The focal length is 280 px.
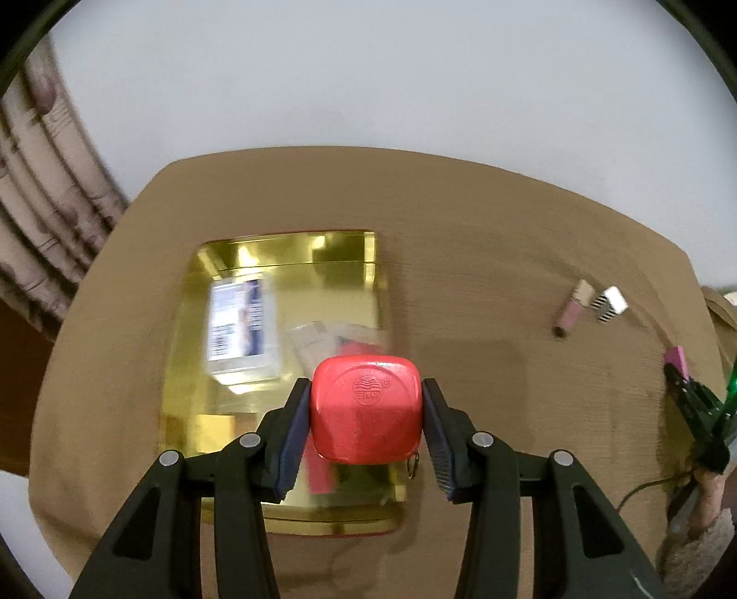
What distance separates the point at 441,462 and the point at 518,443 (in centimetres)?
16.9

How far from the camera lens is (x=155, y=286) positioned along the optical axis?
10.66 inches

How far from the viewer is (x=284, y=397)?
0.217 meters

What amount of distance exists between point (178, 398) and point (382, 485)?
17.6 centimetres

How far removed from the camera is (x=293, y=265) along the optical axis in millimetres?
279

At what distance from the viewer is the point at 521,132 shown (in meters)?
0.348

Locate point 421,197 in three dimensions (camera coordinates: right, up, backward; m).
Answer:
(0.067, 0.141, -0.335)

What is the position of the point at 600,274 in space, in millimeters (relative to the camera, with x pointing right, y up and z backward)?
(304, 47, -280)

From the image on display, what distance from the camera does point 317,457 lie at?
6.57 inches

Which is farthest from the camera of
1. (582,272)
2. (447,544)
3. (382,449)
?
(582,272)

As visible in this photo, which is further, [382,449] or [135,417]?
[135,417]

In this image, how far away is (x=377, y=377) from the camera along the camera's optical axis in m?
0.108

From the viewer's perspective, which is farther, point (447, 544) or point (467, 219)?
point (467, 219)

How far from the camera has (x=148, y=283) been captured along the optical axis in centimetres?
27.3

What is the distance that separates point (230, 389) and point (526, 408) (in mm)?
255

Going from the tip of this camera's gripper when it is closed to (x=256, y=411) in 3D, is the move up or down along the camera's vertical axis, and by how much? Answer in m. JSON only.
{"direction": "down", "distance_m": 0.047}

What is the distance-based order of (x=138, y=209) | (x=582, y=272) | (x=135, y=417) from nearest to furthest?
(x=135, y=417) < (x=582, y=272) < (x=138, y=209)

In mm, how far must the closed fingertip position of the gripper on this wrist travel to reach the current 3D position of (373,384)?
25

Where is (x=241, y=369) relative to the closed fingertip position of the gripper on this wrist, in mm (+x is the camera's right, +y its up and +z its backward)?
(-98, -11, -74)

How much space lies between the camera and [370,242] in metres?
0.255

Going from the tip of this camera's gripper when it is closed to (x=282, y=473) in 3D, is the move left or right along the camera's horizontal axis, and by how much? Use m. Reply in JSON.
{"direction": "left", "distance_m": 0.024}

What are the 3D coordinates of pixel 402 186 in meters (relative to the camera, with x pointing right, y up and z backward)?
(0.045, 0.160, -0.344)

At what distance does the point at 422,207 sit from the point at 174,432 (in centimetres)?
34.6

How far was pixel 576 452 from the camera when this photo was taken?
18.5cm

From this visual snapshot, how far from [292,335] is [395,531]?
173 millimetres

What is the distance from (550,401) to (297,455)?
0.230 m

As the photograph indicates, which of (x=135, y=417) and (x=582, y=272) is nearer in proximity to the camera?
(x=135, y=417)
